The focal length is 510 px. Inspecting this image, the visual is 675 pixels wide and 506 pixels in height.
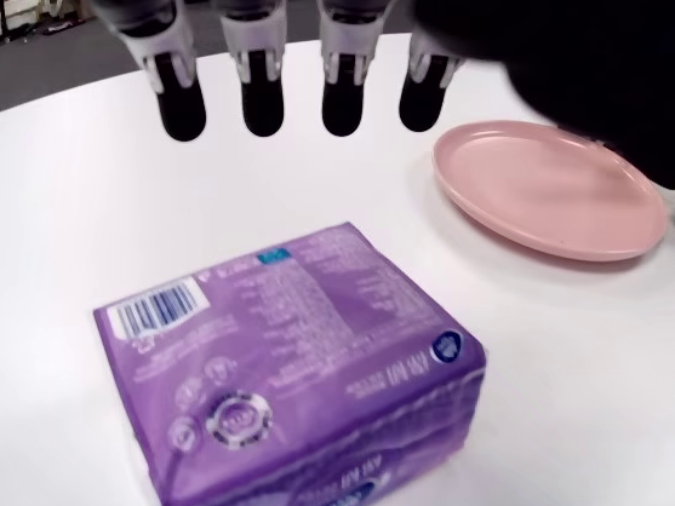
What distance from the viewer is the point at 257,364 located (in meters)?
0.15

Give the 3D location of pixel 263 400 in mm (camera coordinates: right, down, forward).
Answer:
(-21, 43, 142)

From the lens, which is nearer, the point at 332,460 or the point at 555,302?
the point at 332,460

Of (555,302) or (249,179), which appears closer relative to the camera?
(555,302)

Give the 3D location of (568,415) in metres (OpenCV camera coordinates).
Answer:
(0.112, 0.078, 0.215)

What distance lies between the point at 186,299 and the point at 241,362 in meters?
0.04

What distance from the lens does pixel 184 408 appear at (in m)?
0.14

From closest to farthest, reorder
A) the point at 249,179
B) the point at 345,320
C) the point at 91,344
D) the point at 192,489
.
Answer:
the point at 192,489 < the point at 345,320 < the point at 91,344 < the point at 249,179

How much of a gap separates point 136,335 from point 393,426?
90 millimetres

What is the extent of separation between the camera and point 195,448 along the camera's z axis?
12.7cm

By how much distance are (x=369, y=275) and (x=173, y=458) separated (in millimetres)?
95

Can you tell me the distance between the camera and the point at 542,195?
0.36m

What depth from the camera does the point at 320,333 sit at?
0.533ft

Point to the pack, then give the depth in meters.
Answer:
[292, 389], 0.146 meters

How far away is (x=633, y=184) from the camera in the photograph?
14.50 inches

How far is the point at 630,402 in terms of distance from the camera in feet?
0.71

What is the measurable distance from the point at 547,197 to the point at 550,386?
0.569 feet

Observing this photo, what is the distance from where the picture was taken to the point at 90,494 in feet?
0.60
